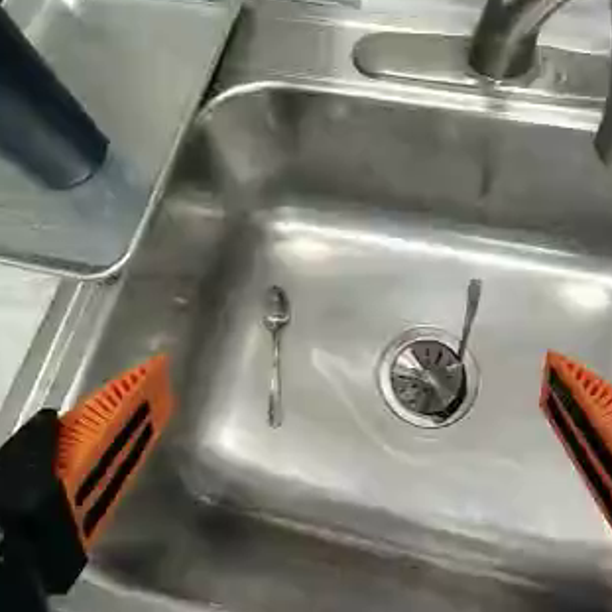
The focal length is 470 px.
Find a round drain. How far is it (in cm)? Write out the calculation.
Position in the image: (428, 386)
Endpoints: (378, 376), (477, 376)
Size in pixels = 477 - 378 = 99 px
True size ≈ 11.2 cm
Depth = focal length × true size / size in pixels = 470 × 11.2 / 99 = 53.2 cm
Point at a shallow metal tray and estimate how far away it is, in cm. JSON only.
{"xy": [126, 32], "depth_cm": 47.7}
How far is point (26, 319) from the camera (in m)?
0.369
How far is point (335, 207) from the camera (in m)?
0.588
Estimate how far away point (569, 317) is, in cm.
55.1
